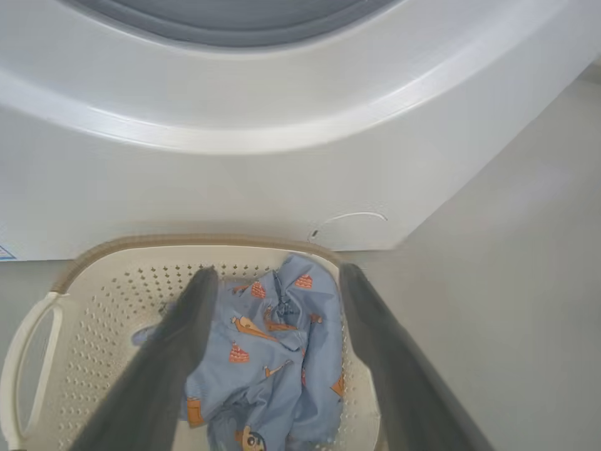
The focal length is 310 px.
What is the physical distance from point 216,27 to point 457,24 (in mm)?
161

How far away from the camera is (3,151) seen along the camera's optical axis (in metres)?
0.204

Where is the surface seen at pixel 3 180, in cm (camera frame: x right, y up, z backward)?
(-23.8, 3.6, -22.8)

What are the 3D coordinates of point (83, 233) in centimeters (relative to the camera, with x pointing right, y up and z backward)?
(-23.3, -0.9, -31.7)

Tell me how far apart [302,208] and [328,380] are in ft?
0.592

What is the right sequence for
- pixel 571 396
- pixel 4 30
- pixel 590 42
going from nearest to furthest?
pixel 4 30 → pixel 590 42 → pixel 571 396

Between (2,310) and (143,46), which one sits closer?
(143,46)

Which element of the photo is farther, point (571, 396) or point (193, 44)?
point (571, 396)

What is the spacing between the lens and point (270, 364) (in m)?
0.288

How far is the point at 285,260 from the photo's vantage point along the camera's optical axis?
33.9 cm

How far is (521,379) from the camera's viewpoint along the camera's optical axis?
0.468m

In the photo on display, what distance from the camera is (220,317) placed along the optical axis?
0.955 feet

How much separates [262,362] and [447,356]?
30.9cm

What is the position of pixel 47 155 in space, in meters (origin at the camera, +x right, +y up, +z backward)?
(-0.188, 0.052, -0.215)

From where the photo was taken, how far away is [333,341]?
324mm

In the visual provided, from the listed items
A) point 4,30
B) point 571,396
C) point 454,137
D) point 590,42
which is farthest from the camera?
point 571,396

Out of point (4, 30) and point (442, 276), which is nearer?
point (4, 30)

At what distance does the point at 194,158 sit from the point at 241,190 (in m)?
0.061

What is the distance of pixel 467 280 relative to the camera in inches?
21.13

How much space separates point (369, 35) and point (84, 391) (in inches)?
14.93

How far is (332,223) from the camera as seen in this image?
1.309 feet

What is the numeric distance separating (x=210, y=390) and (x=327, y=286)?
0.491 feet

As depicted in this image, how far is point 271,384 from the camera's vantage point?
12.13 inches
